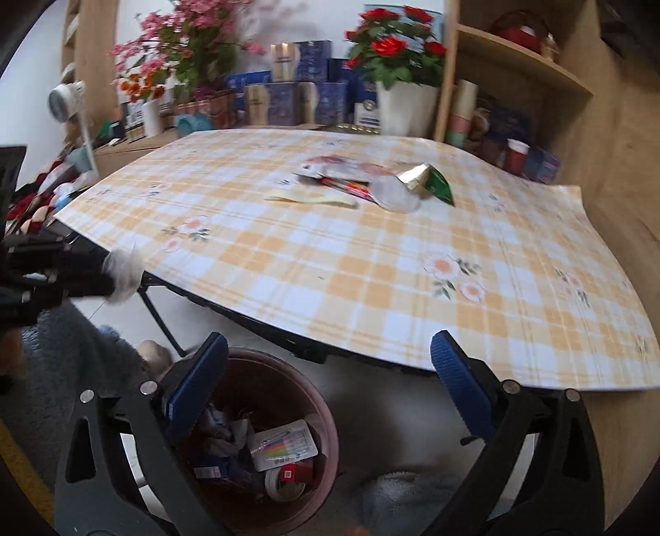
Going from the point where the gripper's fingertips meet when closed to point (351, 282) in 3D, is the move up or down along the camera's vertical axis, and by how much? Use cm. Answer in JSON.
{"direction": "up", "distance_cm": 2.2}

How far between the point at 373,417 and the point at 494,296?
499mm

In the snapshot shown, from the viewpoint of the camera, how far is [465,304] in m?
0.189

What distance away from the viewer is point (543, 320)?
0.173 metres

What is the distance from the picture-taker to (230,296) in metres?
0.187

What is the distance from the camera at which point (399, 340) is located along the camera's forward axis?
16.5 cm

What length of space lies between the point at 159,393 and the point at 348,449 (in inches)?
23.02

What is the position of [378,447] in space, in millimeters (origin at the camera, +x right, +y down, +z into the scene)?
(114, 437, 485)

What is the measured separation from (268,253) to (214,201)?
0.143m

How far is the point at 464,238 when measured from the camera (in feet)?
0.864

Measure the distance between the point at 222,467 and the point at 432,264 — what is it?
38.2 centimetres

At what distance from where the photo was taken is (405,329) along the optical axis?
172 mm

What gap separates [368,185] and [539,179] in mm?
657

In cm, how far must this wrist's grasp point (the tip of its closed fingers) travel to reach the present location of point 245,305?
8.4

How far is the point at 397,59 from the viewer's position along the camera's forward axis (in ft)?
1.427

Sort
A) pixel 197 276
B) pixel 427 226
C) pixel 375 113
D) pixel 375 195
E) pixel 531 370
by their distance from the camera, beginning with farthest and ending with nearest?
pixel 375 113 → pixel 375 195 → pixel 427 226 → pixel 197 276 → pixel 531 370

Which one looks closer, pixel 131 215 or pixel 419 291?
pixel 419 291

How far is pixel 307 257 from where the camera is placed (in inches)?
8.88

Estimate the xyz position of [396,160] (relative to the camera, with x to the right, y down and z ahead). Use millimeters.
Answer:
(127, -201, 452)

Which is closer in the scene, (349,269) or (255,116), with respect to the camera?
(349,269)

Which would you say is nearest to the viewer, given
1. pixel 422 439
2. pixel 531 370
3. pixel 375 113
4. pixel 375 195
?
pixel 531 370

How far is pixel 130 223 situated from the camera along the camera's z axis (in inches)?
10.42

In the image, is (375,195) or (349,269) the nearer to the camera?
(349,269)

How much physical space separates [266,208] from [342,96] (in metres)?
0.680

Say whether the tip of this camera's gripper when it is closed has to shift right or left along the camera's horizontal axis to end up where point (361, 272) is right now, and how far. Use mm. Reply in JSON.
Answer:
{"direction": "right", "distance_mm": 25}

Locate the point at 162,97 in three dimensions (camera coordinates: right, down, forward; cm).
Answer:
(-86.4, -86.2, 87.6)

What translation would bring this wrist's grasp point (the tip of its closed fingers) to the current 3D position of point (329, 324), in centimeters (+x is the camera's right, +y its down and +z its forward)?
(-0.2, 0.5, 4.4)
